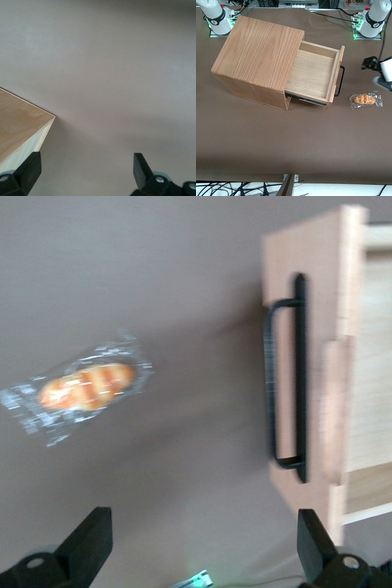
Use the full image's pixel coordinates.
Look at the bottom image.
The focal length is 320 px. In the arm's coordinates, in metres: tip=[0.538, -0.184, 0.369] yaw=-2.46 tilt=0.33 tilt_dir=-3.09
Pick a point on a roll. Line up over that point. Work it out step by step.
Roll: pixel (81, 389)
Spot straight below the gripper: (153, 350)
Error right in the picture ≈ -0.108 m
Error up in the picture ≈ -0.046 m
Picture right, in the arm's axes = (cos(yaw), sin(yaw)) = (cos(-2.46), sin(-2.46)) = (-0.777, -0.630)
Picture up, in the arm's axes = (-sin(yaw), cos(yaw)) = (0.630, -0.777)
Move = error right · picture right + error up · picture up = -0.108 · (-0.777, -0.630) + (-0.046) · (0.630, -0.777) = (0.055, 0.104) m
Target = tip + move = (0.538, -0.184) + (0.055, 0.104) = (0.593, -0.080) m
Length of the move = √(0.055² + 0.104²) = 0.118 m
Lined up to begin with (within 0.02 m)? 0.118 ≥ 0.02, so no
